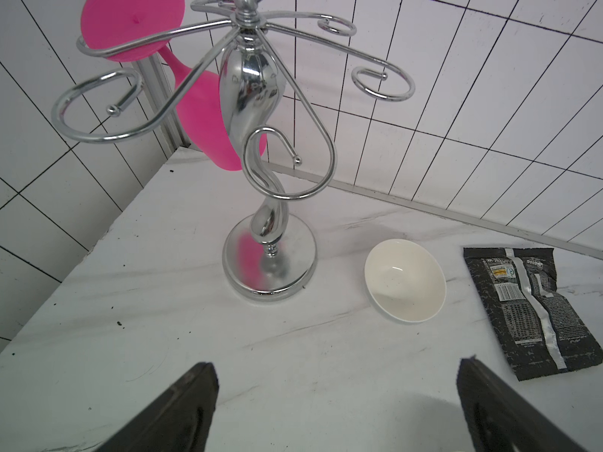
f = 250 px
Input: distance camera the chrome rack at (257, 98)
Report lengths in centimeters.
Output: About 20.4cm.
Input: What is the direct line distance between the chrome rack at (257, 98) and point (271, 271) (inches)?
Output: 9.7in
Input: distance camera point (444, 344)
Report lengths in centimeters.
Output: Somewhere near 35.1cm.
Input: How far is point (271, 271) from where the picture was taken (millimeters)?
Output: 392mm or so.
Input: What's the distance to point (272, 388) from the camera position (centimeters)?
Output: I'd say 32.1cm.
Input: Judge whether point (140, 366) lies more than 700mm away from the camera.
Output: nope
